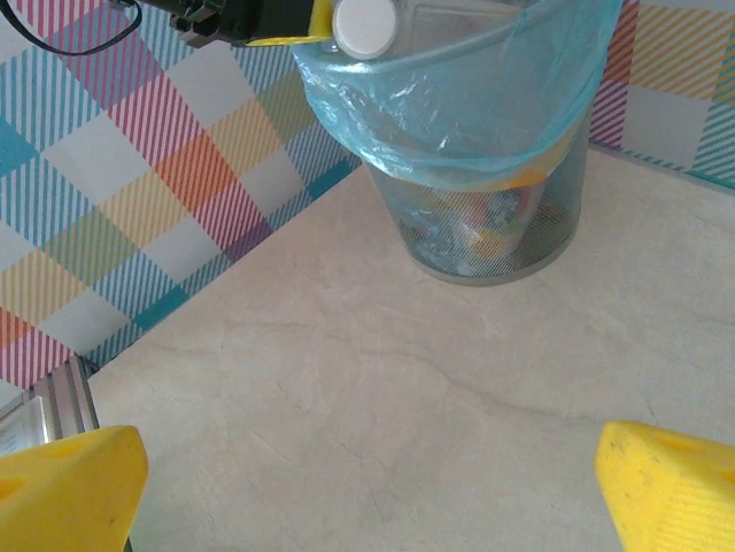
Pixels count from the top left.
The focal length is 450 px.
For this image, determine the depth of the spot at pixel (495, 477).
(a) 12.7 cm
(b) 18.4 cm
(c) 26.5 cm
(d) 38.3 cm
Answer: d
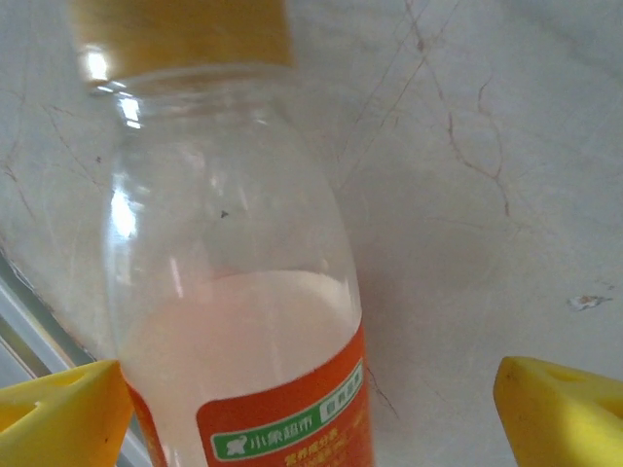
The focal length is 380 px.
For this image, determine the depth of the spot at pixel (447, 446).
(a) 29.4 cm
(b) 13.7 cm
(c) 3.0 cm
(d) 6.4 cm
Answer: b
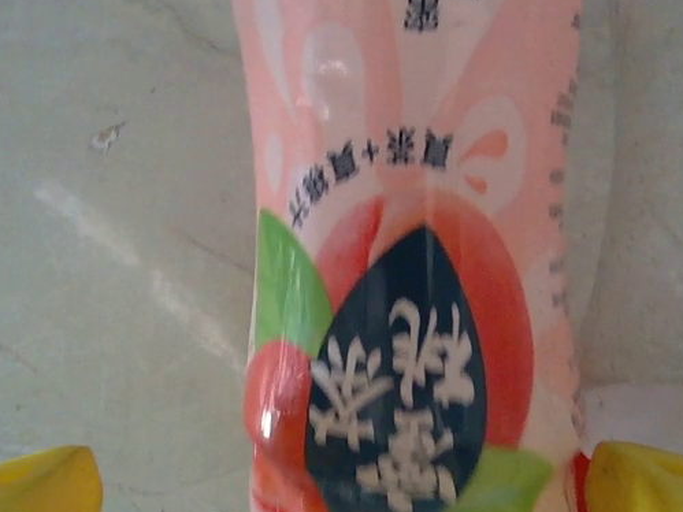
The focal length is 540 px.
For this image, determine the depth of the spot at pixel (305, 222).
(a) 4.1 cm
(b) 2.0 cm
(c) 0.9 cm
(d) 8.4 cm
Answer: d
